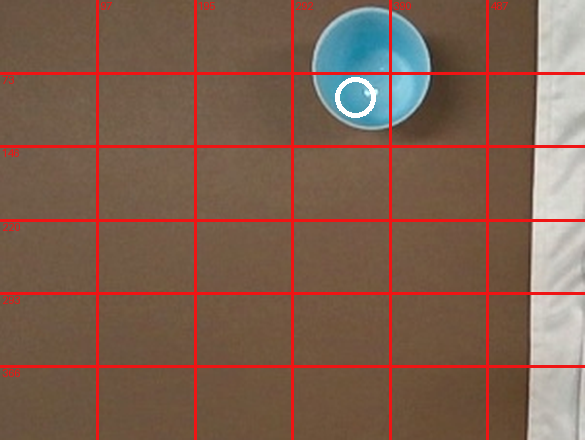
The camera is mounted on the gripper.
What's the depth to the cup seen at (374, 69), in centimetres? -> 57.4 cm
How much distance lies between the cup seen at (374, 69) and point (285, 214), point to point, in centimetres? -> 12.9 cm
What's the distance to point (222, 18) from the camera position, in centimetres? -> 59.9 cm
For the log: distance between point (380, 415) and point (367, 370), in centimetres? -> 3.8 cm
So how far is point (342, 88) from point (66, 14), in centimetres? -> 21.6 cm
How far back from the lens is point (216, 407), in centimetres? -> 61.5 cm
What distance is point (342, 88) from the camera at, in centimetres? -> 56.9 cm
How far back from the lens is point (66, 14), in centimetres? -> 62.0 cm
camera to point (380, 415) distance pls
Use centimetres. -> 59.0 cm
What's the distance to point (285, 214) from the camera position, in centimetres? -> 59.7 cm
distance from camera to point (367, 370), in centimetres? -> 59.1 cm
